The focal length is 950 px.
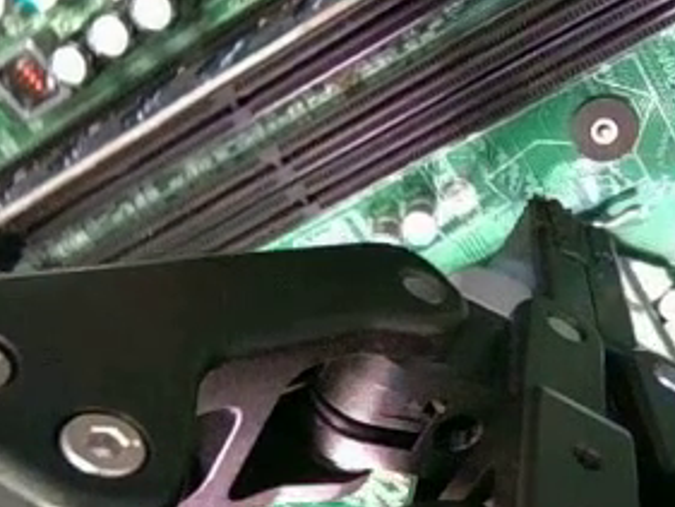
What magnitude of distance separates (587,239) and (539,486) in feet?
0.25

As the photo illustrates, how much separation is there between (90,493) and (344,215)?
0.12 metres

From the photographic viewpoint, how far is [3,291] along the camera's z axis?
8.5cm

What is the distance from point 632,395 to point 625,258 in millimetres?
66

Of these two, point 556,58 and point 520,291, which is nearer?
point 520,291

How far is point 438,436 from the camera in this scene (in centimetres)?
10.8

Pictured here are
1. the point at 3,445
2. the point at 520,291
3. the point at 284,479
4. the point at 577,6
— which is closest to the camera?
the point at 3,445

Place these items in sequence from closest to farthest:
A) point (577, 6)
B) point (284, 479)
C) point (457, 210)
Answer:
1. point (284, 479)
2. point (577, 6)
3. point (457, 210)

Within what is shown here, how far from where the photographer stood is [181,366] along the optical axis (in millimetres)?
86

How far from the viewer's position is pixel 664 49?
6.21 inches

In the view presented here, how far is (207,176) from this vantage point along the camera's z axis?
182 mm

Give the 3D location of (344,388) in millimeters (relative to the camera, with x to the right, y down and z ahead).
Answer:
(1, 16, 112)

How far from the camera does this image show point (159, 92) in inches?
6.11

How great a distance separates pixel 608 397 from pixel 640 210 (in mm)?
64

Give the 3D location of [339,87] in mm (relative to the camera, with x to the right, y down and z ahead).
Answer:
(1, -29, 172)

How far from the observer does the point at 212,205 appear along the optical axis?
18.2 centimetres

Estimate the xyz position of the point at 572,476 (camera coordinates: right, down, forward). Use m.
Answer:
(0.022, 0.021, 0.085)

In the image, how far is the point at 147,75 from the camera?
17.3 centimetres

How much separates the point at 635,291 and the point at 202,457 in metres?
0.11

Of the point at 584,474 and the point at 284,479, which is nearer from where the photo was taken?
the point at 584,474

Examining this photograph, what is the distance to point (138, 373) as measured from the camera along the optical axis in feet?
0.27
